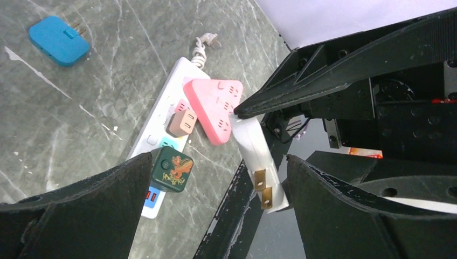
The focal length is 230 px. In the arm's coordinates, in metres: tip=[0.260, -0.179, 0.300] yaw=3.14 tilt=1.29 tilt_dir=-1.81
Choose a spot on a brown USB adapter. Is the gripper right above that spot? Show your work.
Brown USB adapter: pixel (181, 124)
Going straight down, the gripper lands at: (218, 158)
Offset right in the image: about 0.077 m (measured in the arm's xy plane; from this camera angle, the point appears left of the landing spot)
Offset up in the image: about 0.097 m
Image right, in the arm's axes = (cos(yaw), sin(yaw)) = (cos(3.14), sin(3.14)) = (-1.000, 0.002)
Image up, in the arm's axes = (-sin(yaw), cos(yaw)) = (-0.002, -1.000)
Move = offset right * image right + offset up * image up = 0.077 * (-1.000, 0.002) + 0.097 * (-0.002, -1.000) = (-0.077, -0.097) m
New position = tip + move = (0.260, -0.179) + (-0.077, -0.097) = (0.183, -0.276) m
Length of the move = sqrt((-0.077)^2 + (-0.097)^2) = 0.124 m
Lined up (within 0.02 m)? 0.124 >= 0.02, so no
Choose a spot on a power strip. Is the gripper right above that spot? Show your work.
Power strip: pixel (153, 138)
Going straight down, the gripper lands at: (218, 158)
Offset right in the image: about 0.049 m (measured in the arm's xy plane; from this camera angle, the point appears left of the landing spot)
Offset up in the image: about 0.078 m
Image right, in the arm's axes = (cos(yaw), sin(yaw)) = (cos(3.14), sin(3.14)) = (-1.000, 0.002)
Image up, in the arm's axes = (-sin(yaw), cos(yaw)) = (-0.002, -1.000)
Move = offset right * image right + offset up * image up = 0.049 * (-1.000, 0.002) + 0.078 * (-0.002, -1.000) = (-0.049, -0.078) m
New position = tip + move = (0.260, -0.179) + (-0.049, -0.078) = (0.211, -0.257) m
Length of the move = sqrt((-0.049)^2 + (-0.078)^2) = 0.092 m
Lined up (within 0.02 m)? 0.092 >= 0.02, so no
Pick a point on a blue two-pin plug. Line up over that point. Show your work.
Blue two-pin plug: pixel (56, 39)
Going straight down, the gripper lands at: (218, 158)
Offset right in the image: about -0.112 m
Offset up in the image: about 0.204 m
Image right, in the arm's axes = (cos(yaw), sin(yaw)) = (cos(3.14), sin(3.14)) = (-1.000, 0.002)
Image up, in the arm's axes = (-sin(yaw), cos(yaw)) = (-0.002, -1.000)
Move = offset right * image right + offset up * image up = -0.112 * (-1.000, 0.002) + 0.204 * (-0.002, -1.000) = (0.112, -0.204) m
New position = tip + move = (0.260, -0.179) + (0.112, -0.204) = (0.372, -0.383) m
Length of the move = sqrt(0.112^2 + (-0.204)^2) = 0.233 m
Already lined up (within 0.02 m)? 0.233 >= 0.02, so no
